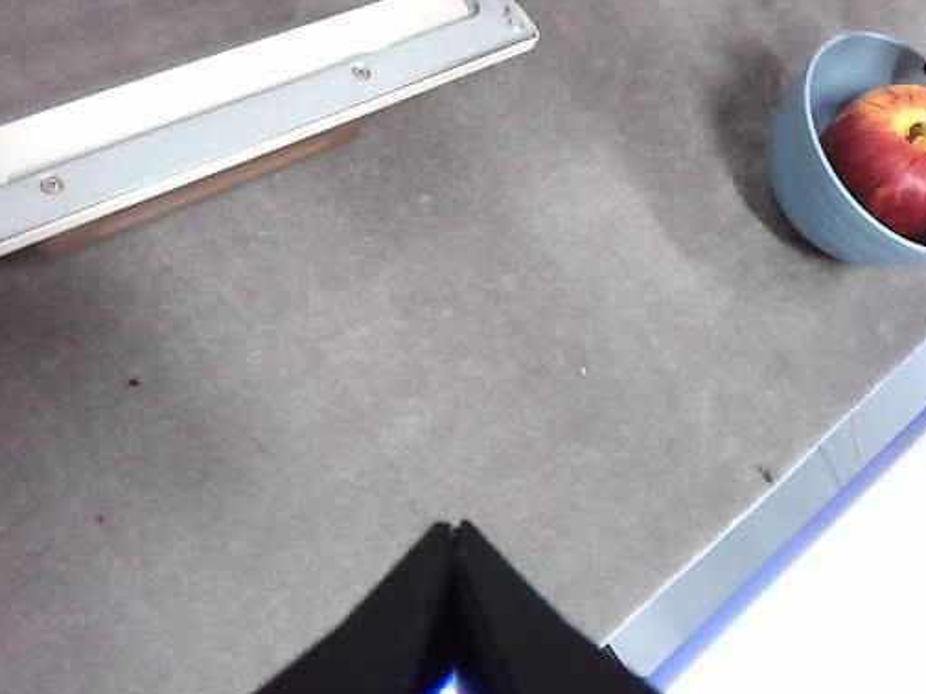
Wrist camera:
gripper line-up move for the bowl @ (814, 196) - right by 17.1 centimetres, up by 1.4 centimetres
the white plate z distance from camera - not in this picture
